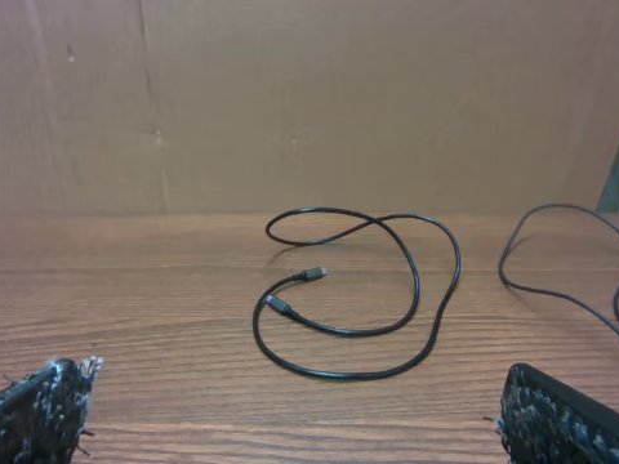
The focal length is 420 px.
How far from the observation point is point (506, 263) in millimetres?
516

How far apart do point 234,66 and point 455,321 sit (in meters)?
0.416

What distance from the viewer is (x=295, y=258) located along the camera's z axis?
51.5 centimetres

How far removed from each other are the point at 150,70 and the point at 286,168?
0.740 ft

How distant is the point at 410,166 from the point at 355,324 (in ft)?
0.990

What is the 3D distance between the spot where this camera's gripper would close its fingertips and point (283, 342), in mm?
292

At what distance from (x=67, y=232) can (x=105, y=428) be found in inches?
14.33

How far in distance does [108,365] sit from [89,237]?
0.871 feet

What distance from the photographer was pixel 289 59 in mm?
549

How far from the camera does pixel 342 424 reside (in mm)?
302

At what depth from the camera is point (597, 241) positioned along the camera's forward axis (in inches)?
22.49

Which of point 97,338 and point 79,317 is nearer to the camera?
point 97,338

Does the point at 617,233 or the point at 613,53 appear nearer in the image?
the point at 613,53

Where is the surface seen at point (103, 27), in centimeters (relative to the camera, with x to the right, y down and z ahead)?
(-26.3, -26.2, 52.4)

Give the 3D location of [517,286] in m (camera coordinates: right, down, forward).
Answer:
(0.230, 0.061, 0.466)

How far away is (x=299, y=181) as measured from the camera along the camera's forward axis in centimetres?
62.1

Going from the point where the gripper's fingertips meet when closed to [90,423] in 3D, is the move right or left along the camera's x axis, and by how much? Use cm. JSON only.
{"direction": "left", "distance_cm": 15.5}

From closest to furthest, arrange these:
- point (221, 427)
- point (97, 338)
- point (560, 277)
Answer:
1. point (221, 427)
2. point (97, 338)
3. point (560, 277)

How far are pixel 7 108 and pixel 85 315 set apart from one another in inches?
13.89

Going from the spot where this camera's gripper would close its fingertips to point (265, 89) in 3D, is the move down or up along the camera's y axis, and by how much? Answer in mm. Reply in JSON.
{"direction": "up", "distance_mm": 228}

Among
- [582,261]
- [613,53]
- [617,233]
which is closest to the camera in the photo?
[582,261]

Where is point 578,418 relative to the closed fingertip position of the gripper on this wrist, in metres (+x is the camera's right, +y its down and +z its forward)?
(0.047, -0.003, -0.024)

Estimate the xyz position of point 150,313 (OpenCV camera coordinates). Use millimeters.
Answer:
(-158, 81, 411)

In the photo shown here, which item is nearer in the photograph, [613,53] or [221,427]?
[221,427]

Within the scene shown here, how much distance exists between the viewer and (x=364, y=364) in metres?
0.358

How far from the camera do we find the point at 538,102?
585mm

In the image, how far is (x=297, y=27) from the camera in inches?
20.98
